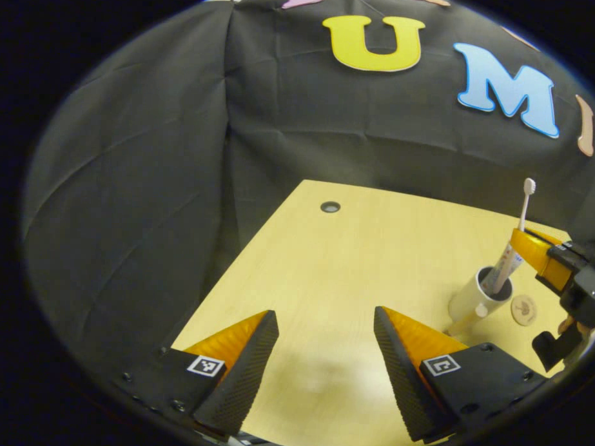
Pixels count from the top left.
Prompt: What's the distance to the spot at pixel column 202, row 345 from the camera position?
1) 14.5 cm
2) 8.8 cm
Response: 2) 8.8 cm

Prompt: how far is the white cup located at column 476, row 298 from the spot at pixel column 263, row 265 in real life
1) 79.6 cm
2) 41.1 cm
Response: 2) 41.1 cm

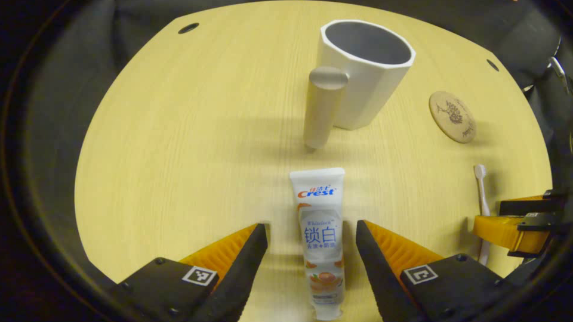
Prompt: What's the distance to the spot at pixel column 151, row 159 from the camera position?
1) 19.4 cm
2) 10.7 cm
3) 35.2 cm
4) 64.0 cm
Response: 1) 19.4 cm

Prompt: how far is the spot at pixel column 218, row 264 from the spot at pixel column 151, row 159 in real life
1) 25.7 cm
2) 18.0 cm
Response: 2) 18.0 cm

